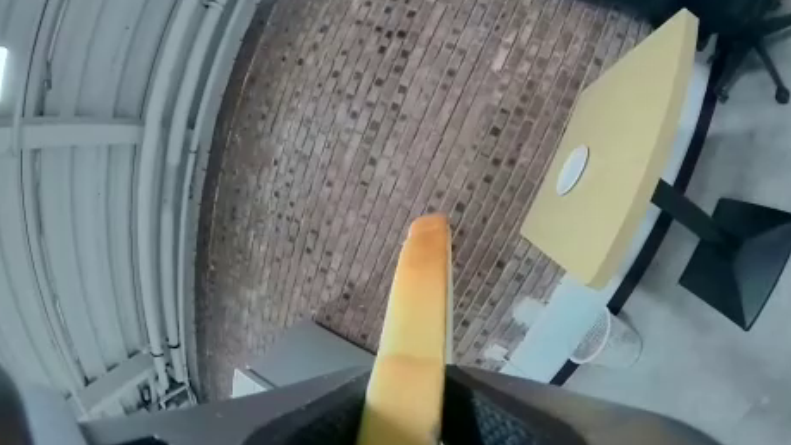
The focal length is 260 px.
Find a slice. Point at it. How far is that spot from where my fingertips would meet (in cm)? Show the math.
Where the fingertips would meet: pixel (398, 367), depth ≈ 10.7 cm
Slice: pixel (404, 364), depth ≈ 9.5 cm
Forward = object depth - fingertip depth = 9.5 - 10.7 = -1.2 cm
Right of the fingertips ≈ 0.3 cm
Down from the fingertips ≈ -0.7 cm
Total distance = √(forward² + right² + down²) = √((-1.2)² + 0.3² + (-0.7)²) = 1.4 cm
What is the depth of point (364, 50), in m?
1.120
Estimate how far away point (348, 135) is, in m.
1.248
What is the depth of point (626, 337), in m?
0.900
